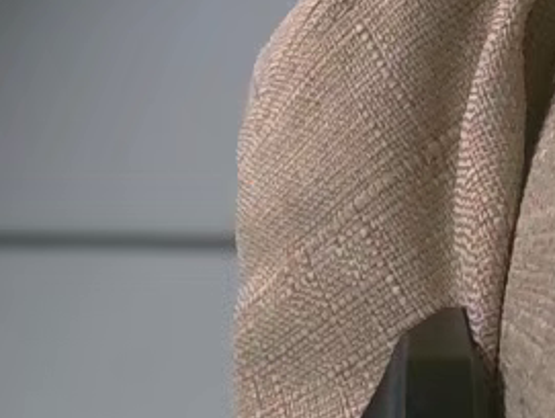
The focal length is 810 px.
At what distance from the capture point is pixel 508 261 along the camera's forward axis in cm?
9.4

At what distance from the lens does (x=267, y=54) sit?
0.131m

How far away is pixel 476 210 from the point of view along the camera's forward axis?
99mm

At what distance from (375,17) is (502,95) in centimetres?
2.5

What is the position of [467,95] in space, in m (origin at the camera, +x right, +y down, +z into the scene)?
(0.026, -0.016, 0.110)

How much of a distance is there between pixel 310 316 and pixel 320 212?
1.5cm

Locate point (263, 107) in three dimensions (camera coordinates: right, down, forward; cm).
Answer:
(-0.2, -1.6, 12.9)

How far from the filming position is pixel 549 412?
0.194 ft

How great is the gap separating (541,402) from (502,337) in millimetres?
24

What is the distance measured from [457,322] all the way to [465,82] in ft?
0.118

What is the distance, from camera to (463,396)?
0.072 metres

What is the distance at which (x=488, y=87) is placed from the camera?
105 millimetres

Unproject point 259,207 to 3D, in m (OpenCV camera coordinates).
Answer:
(-0.002, 0.000, 0.127)

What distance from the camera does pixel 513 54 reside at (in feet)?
0.346

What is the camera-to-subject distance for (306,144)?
12.2 centimetres

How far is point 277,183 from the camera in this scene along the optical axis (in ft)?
0.408
